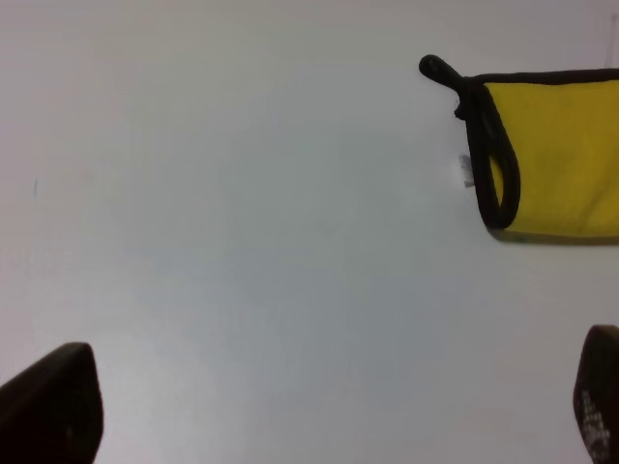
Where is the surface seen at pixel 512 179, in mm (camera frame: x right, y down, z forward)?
(124, -35, 370)

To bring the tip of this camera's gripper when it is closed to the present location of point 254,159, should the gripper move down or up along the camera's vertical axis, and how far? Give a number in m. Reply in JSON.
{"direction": "up", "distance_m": 0.080}

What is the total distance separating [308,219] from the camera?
36.5cm

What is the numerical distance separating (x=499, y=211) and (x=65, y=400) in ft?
1.035

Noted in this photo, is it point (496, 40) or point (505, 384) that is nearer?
point (505, 384)

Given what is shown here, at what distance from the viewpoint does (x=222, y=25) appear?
0.437m

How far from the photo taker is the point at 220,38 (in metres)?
0.431

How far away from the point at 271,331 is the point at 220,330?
28 millimetres

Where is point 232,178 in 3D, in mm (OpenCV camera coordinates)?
(-53, -36, 377)

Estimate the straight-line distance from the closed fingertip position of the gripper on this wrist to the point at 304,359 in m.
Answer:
0.201

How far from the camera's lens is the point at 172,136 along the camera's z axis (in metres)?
0.388

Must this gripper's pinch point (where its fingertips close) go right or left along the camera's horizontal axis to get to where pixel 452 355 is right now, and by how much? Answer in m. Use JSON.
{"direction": "right", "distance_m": 0.073}

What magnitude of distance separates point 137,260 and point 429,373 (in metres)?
0.178

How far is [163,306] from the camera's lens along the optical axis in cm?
33.2

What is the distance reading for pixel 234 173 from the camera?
1.243ft

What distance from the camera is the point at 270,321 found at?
1.086 ft

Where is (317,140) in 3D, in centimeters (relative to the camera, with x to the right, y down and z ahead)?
(0.2, -6.3, 39.4)

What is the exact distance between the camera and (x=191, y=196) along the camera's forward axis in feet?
1.207

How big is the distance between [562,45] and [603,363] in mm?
389

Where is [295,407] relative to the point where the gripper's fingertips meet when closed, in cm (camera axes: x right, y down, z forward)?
(-1.3, 6.0, 18.4)

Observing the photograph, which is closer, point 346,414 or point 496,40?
point 346,414

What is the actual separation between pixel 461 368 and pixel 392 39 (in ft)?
0.816

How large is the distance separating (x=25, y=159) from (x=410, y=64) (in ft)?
0.879

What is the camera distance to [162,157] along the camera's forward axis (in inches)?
14.95
